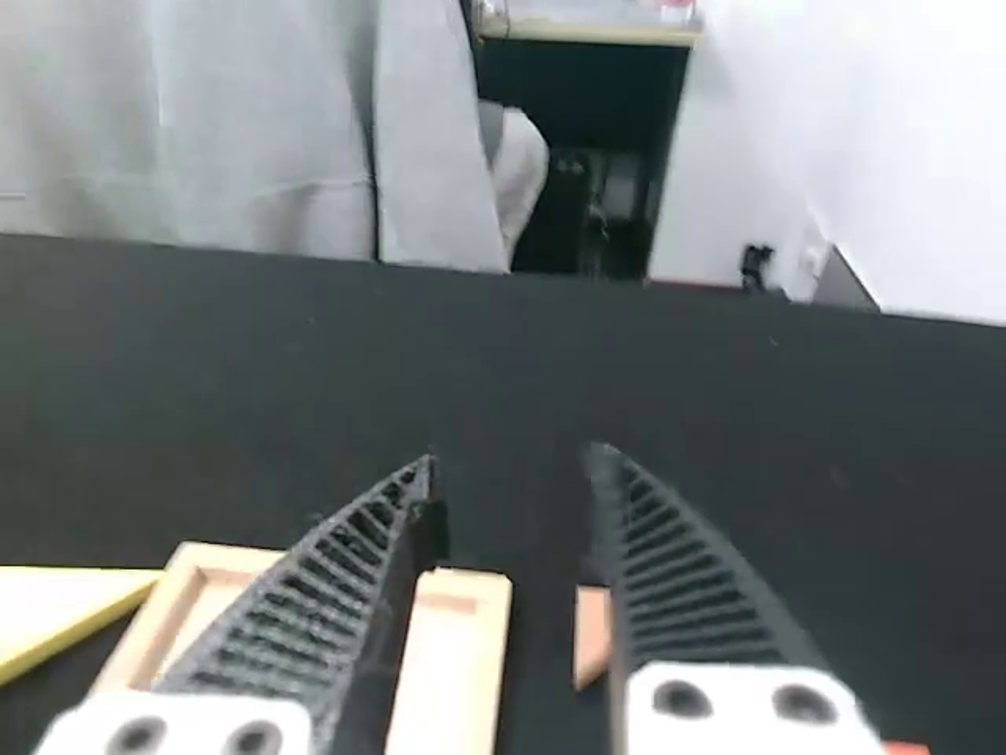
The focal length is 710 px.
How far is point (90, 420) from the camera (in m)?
0.351
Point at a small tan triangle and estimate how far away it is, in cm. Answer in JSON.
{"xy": [590, 634], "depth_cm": 23.8}
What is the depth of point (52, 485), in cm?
31.4
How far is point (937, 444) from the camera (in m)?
0.322
